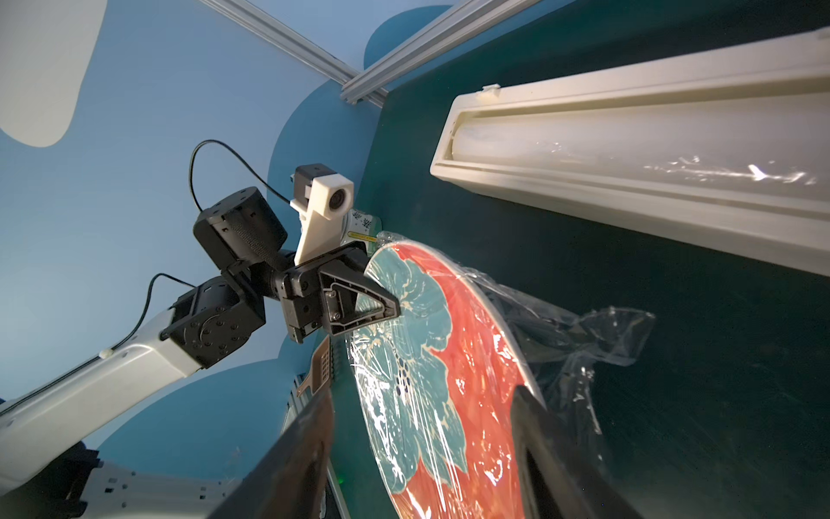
How far in front of the end effector tip, along its axis, is the plastic wrap near (439,364)? Answer in inches. Digits only.
=> 3.3
The plastic wrap near (439,364), relative to the gripper: left side or right side?
=> right
